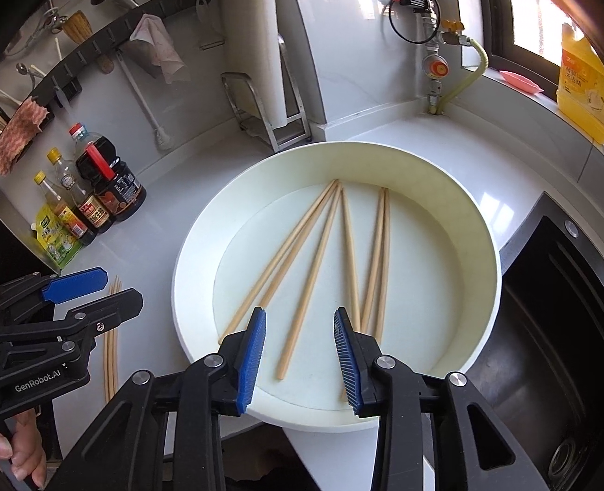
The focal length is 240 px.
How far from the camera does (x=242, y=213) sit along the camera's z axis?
294 mm

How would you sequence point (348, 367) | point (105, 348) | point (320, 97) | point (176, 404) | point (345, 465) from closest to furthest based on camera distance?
point (176, 404) < point (348, 367) < point (345, 465) < point (105, 348) < point (320, 97)

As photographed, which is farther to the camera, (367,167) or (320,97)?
(320,97)

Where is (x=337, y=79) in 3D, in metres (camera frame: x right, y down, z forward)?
(0.061, -0.286, 0.341)

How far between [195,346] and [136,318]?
19.4 cm

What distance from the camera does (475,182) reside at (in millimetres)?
301

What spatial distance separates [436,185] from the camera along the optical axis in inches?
8.90

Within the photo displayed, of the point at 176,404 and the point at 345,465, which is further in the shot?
the point at 345,465

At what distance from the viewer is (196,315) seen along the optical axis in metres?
0.20

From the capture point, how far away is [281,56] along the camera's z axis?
0.30 m

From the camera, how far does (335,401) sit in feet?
0.53

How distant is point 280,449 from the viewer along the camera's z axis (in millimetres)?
162

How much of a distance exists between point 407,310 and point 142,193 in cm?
57.1

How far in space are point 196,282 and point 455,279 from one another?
0.26 m

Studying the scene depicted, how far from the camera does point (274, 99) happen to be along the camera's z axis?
323 mm

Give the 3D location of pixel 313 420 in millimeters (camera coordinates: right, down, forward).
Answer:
(7, 109, 122)

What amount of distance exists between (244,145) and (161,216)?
0.24 m

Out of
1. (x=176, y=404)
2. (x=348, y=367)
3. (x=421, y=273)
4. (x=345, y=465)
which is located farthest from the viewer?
(x=421, y=273)

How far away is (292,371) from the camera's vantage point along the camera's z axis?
18.3cm

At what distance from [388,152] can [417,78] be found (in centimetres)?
34.6

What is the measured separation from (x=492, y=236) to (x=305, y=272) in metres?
0.18

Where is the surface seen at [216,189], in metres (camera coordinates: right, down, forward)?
(-0.156, -0.105, 0.417)

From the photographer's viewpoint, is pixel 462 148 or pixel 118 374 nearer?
pixel 118 374
